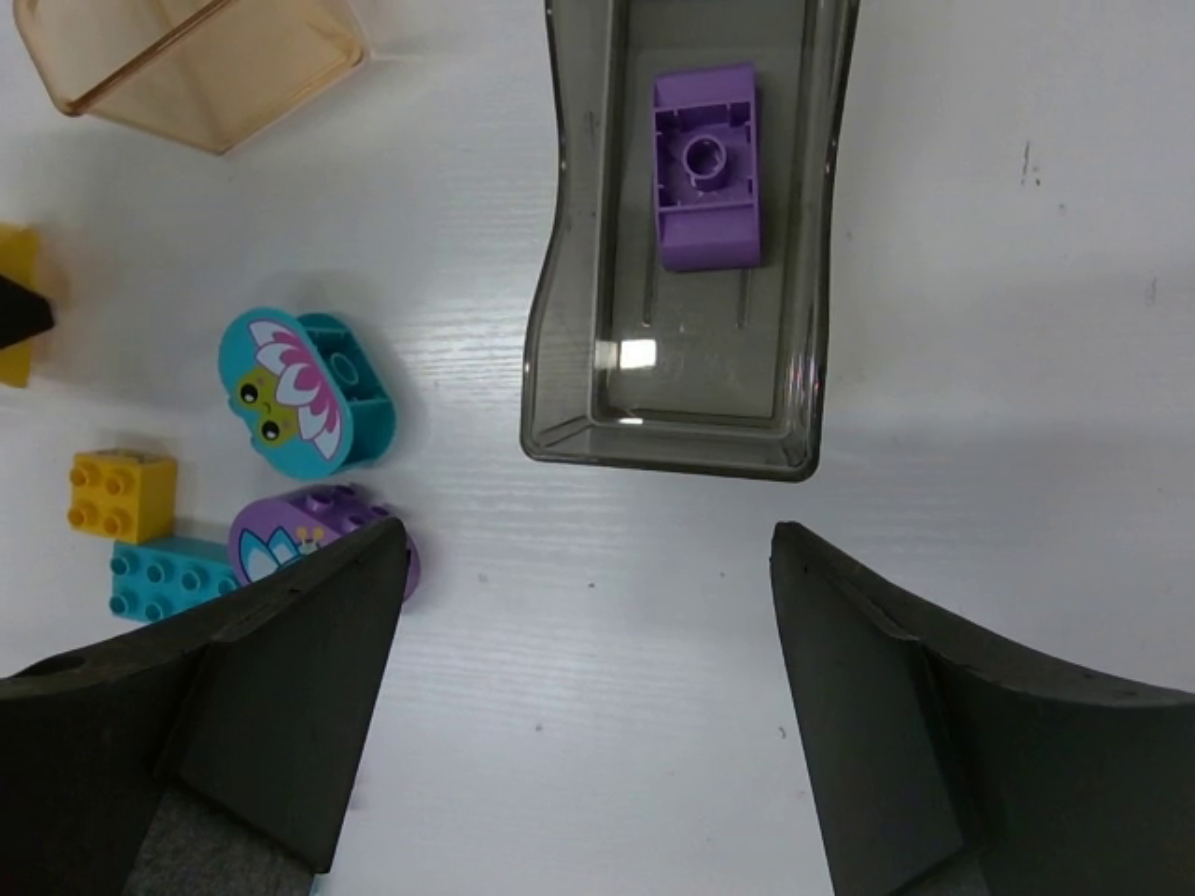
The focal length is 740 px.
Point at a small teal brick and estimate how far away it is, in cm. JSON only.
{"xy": [163, 577], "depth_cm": 28.0}
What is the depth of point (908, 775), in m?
0.080
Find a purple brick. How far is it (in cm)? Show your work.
Pixel: (702, 111)
Opposite edges: (703, 69), (710, 269)
Size in the image = √((710 − 703)² + (269 − 69)²) = 200 px
Physical size ≈ 5.9 cm
Distance from the camera = focal length × physical size ÷ size in the image = 740 × 5.9 ÷ 200 = 21.8 cm
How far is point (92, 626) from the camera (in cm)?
31.7
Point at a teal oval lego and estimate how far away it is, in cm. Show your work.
Pixel: (301, 381)
Opposite edges: (256, 309), (348, 467)
Size in the image = √((348 − 256)² + (467 − 309)²) = 183 px
Physical size ≈ 6.3 cm
Distance from the camera = focal length × physical size ÷ size in the image = 740 × 6.3 ÷ 183 = 25.5 cm
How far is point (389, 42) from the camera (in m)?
0.262
